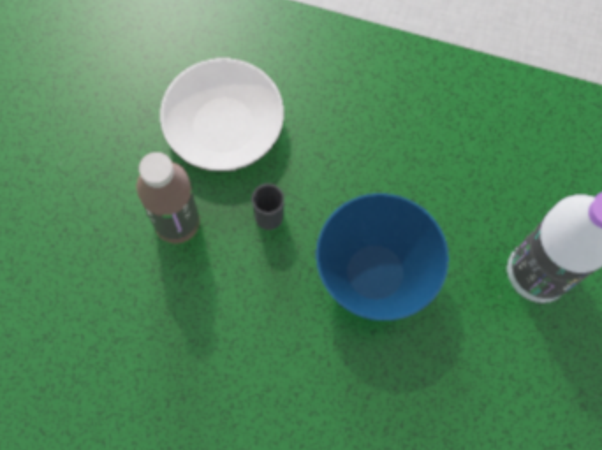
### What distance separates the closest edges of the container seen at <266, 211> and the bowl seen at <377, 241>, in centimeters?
5.2

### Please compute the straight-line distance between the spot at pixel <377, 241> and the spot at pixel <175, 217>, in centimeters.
22.7

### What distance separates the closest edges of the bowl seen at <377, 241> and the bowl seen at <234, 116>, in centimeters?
11.4

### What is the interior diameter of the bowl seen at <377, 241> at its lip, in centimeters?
13.0

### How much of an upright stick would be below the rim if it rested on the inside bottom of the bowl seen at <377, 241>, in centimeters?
6.7

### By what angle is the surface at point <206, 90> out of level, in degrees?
29

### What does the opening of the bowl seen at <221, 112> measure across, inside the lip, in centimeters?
13.4

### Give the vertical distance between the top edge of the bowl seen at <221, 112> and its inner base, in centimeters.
3.3

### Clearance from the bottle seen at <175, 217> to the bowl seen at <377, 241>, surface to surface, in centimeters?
13.6

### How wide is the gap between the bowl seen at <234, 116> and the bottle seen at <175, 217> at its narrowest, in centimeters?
3.2

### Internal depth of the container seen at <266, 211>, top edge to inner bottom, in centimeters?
5.4

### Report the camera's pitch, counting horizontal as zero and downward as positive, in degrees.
71

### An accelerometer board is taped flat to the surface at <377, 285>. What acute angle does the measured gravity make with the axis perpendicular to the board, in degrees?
0

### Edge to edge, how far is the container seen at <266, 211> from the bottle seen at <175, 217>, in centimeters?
6.1

